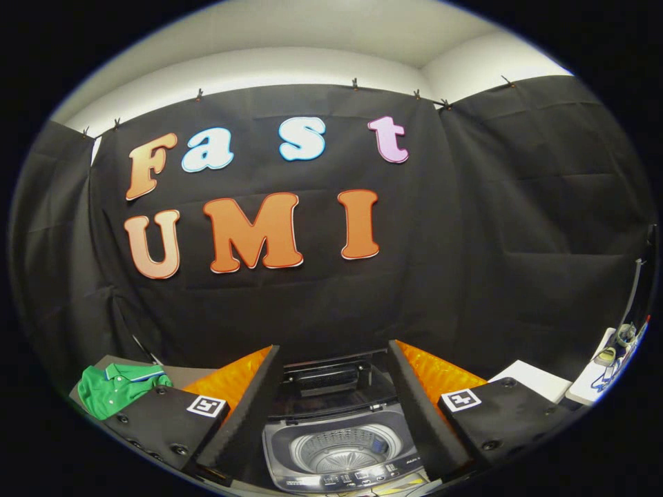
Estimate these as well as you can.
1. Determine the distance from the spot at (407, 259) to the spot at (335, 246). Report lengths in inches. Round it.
13 in
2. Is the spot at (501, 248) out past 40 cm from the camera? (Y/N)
Y
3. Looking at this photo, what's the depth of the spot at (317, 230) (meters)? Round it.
0.90 m
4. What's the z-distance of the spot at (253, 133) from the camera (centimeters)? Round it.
85 cm
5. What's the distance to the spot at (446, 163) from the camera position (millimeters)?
981 mm
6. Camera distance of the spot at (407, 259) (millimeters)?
967 mm
